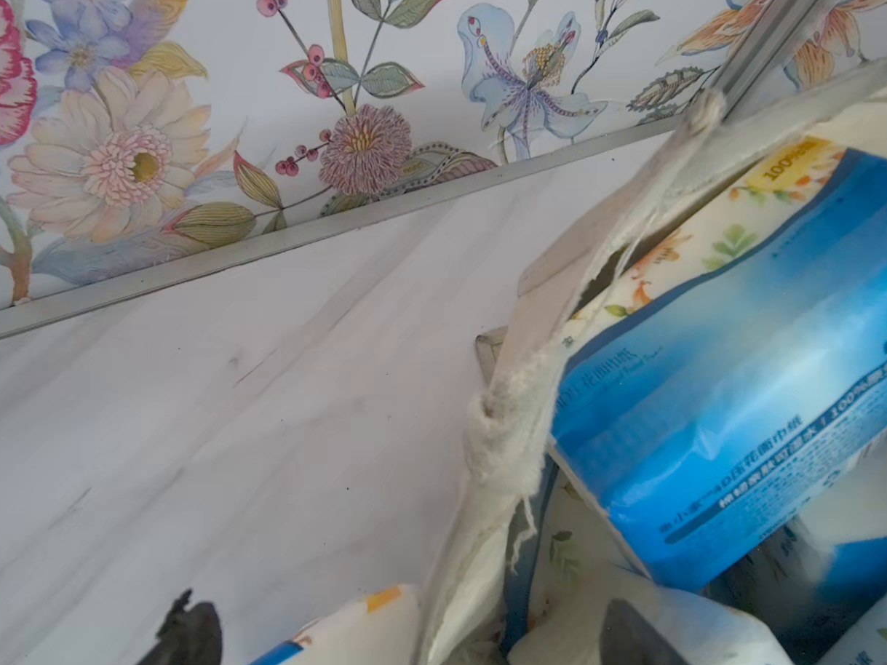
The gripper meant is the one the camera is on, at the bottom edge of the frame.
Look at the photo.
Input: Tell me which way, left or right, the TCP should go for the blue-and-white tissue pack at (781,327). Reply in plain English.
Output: Relative to my fingers, the blue-and-white tissue pack at (781,327) is on my right.
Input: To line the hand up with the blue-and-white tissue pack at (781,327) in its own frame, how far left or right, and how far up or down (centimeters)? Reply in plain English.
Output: In the gripper's own frame, pointing the fingers straight at the blue-and-white tissue pack at (781,327) calls for a shift of 10.4 cm to the right and 3.2 cm up.
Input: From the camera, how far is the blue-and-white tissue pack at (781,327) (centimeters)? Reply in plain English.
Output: Along the camera's viewing axis, the blue-and-white tissue pack at (781,327) is 13.9 cm out.
